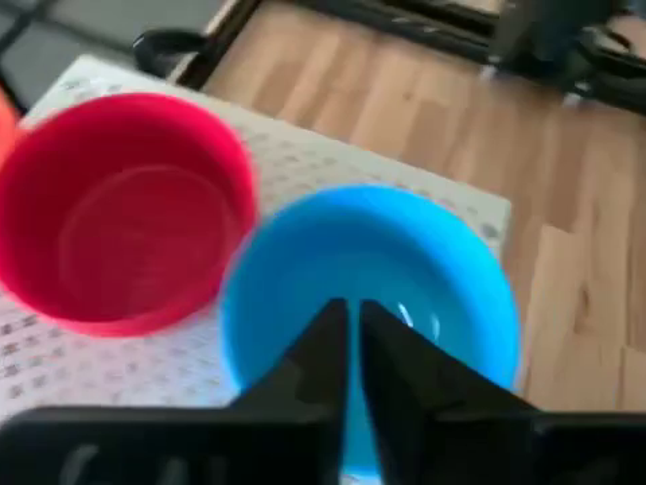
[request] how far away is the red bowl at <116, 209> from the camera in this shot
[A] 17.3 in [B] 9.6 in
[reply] B
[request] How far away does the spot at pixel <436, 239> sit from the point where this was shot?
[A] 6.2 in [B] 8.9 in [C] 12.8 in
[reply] B
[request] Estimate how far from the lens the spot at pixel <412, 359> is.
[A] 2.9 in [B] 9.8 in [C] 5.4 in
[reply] A
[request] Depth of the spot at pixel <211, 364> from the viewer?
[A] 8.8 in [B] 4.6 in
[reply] A
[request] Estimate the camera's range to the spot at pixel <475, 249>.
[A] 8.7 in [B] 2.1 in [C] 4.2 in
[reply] A
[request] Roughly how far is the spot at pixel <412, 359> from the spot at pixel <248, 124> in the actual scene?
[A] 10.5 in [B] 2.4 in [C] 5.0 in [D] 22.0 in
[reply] A
